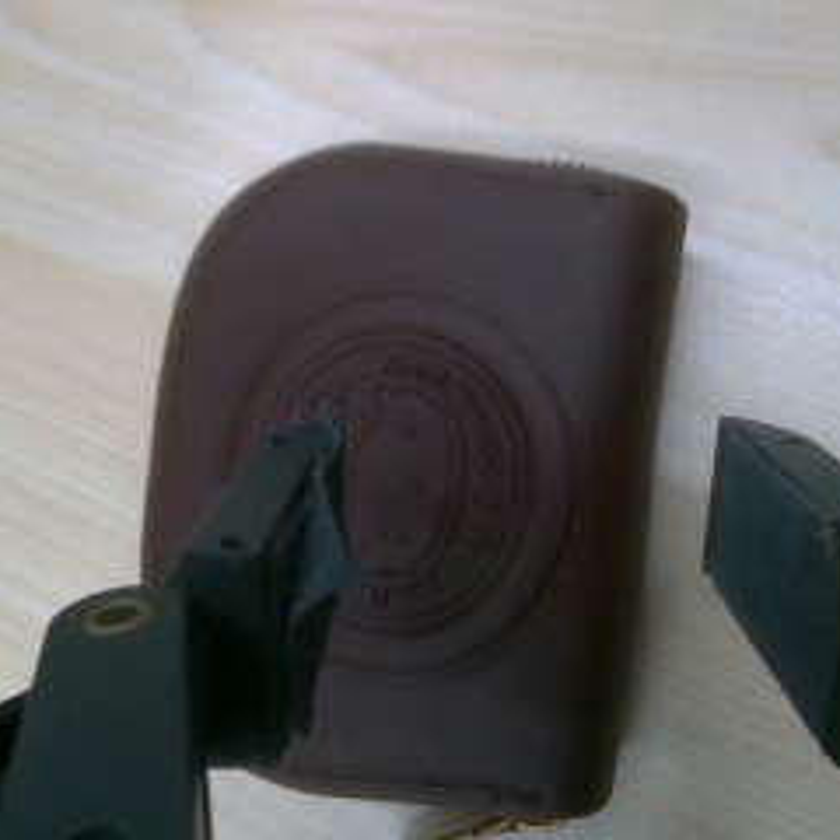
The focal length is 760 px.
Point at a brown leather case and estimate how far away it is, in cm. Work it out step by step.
Location: (428, 288)
Edge pixels: (361, 797), (441, 155)
Apparent span = sqrt((441 - 361)**2 + (797 - 155)**2) = 647 px
Physical span ~ 10.9 cm
Depth = focal length * physical span / apparent span = 760 * 10.9 / 647 = 12.8 cm
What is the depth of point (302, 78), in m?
0.171
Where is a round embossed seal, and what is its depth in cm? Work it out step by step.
Location: (404, 365)
Edge pixels: (346, 306), (495, 650)
Apparent span = sqrt((495 - 346)**2 + (650 - 306)**2) = 375 px
Physical span ~ 6.2 cm
Depth = focal length * physical span / apparent span = 760 * 6.2 / 375 = 12.6 cm
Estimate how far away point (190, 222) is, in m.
0.176
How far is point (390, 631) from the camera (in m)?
0.124
